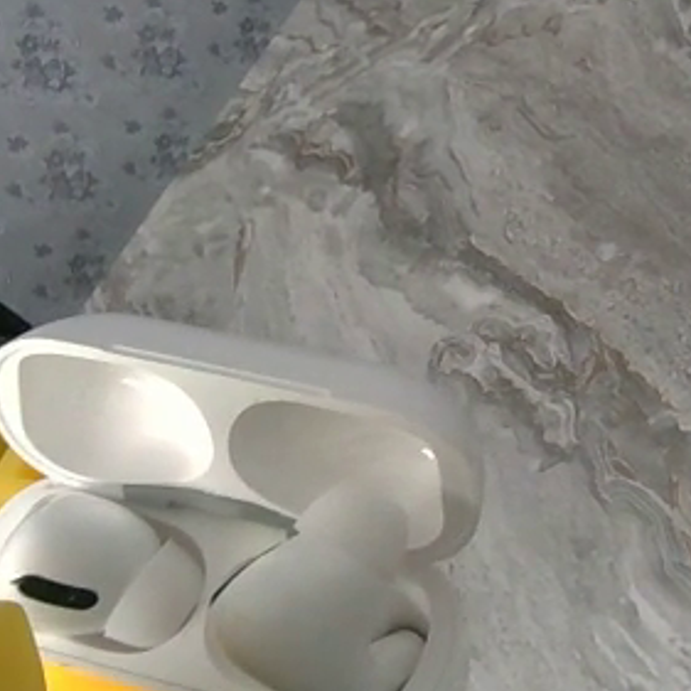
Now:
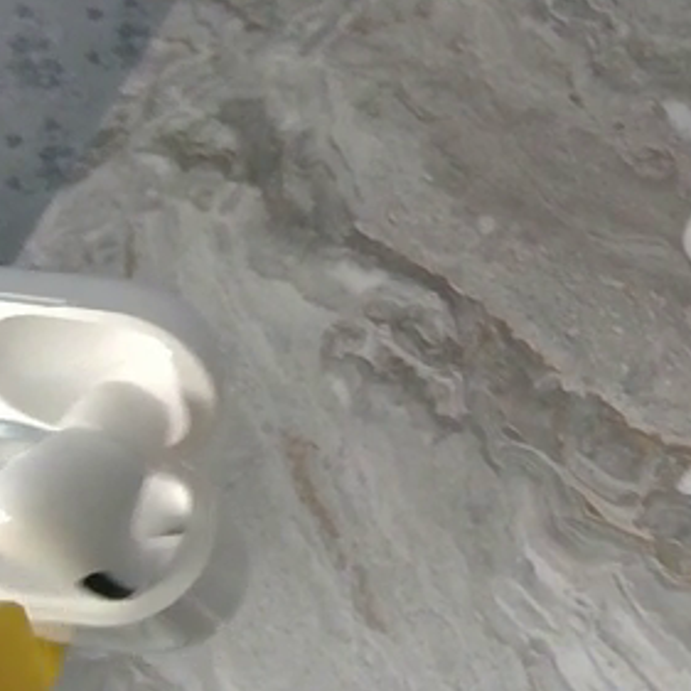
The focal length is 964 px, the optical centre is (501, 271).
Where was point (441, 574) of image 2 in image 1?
[539, 606]
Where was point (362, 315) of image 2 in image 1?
[472, 332]
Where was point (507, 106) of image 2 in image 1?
[635, 131]
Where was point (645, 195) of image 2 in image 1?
out of view
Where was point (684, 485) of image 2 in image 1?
out of view
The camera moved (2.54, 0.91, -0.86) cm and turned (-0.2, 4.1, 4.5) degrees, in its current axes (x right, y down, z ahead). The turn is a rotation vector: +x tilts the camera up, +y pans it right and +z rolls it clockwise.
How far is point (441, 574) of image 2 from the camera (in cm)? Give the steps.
Same point in image 1: (539, 606)
Lens distortion: small
With the camera's turn undone = (539, 606) rotated by (0.2, -4.1, -4.5) degrees = (496, 601)
Shift in x = 496 − 441 = 55 px
Pixels from centre = 496 − 501 = -5 px
Depth = (focal length × move right − pixels from centre × move ahead) / shift = (964 × 2.54 − (-5) × (-0.86)) / 55 = (2448.56 − 4.3) / 55 = 2444.26 / 55 = 44.4 cm
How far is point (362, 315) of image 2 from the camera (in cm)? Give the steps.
Same point in image 1: (472, 332)
Lens distortion: small
With the camera's turn undone = (472, 332) rotated by (0.2, -4.1, -4.5) degrees = (408, 334)
Shift in x = 408 − 362 = 46 px
Pixels from centre = 408 − 501 = -93 px
Depth = (focal length × move right − pixels from centre × move ahead) / shift = (964 × 2.54 − (-93) × (-0.86)) / 46 = (2448.56 − 79.98) / 46 = 2368.58 / 46 = 51.5 cm
